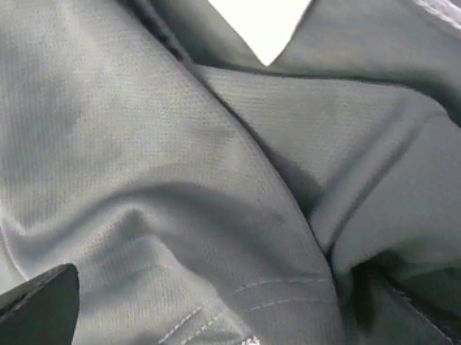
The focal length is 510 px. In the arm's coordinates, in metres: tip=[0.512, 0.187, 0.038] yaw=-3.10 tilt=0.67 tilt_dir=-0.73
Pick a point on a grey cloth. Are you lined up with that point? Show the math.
Grey cloth: at (433, 142)
Going straight down, the gripper lands at: (214, 275)
Offset right in the image ≈ 0.053 m
Offset up in the image ≈ 0.045 m
Image right, in the arm's axes = (cos(yaw), sin(yaw)) = (cos(-3.10), sin(-3.10)) = (-0.999, -0.042)
Image up, in the arm's axes = (-sin(yaw), cos(yaw)) = (0.042, -0.999)
Move = offset right · image right + offset up · image up = 0.053 · (-0.999, -0.042) + 0.045 · (0.042, -0.999) = (-0.051, -0.047) m
Target = tip + move = (0.512, 0.187) + (-0.051, -0.047) = (0.461, 0.140) m
Distance to move = √((-0.051)² + (-0.047)²) = 0.069 m
Lined up (within 0.02 m)? 0.069 ≥ 0.02, so no
